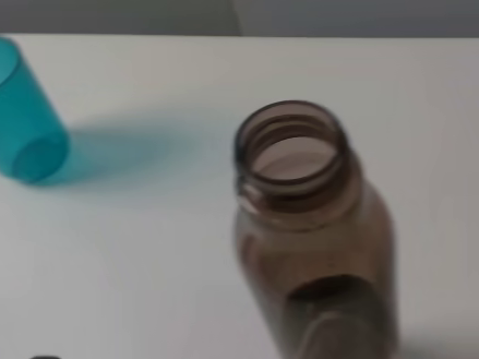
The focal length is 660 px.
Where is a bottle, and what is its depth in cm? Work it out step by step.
Pixel: (318, 268)
Edges: (254, 296), (393, 235)
Span in pixels = sqrt((393 - 254)^2 + (296 - 235)^2) = 152 px
Actual span: about 6.3 cm
Distance from the camera = focal length * actual span / span in pixels = 660 * 6.3 / 152 = 27.4 cm
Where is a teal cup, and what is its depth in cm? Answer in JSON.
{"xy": [7, 105], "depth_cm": 47.2}
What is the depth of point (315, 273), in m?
0.255
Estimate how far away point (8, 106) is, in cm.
47.3
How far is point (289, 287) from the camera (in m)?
0.261
